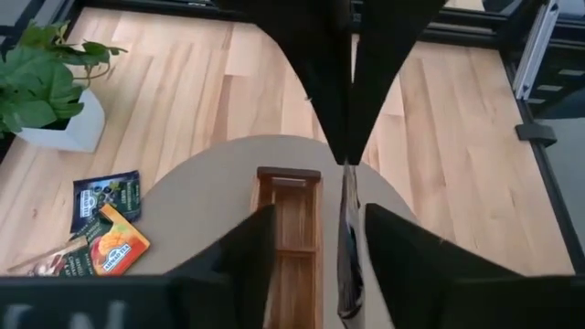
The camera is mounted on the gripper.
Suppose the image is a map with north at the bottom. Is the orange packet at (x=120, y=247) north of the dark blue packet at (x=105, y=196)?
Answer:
Yes.
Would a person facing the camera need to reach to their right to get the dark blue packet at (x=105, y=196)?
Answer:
Yes.
